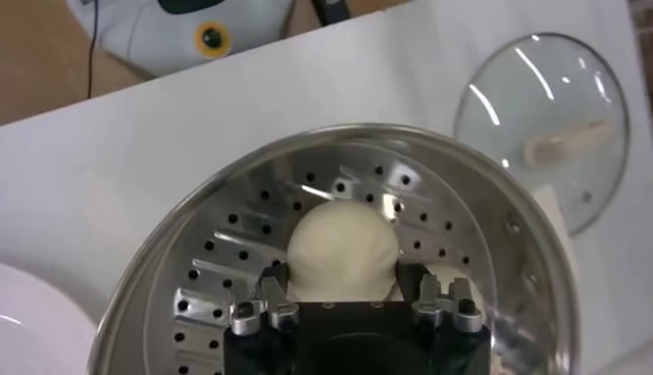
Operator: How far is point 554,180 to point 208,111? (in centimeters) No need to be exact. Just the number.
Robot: 47
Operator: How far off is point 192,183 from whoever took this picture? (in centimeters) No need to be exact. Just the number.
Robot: 37
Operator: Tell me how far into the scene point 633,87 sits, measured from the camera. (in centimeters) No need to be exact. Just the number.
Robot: 50
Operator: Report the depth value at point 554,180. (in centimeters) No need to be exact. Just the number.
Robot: 48
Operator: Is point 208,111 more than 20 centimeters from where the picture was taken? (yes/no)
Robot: yes
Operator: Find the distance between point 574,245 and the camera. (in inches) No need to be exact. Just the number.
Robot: 19
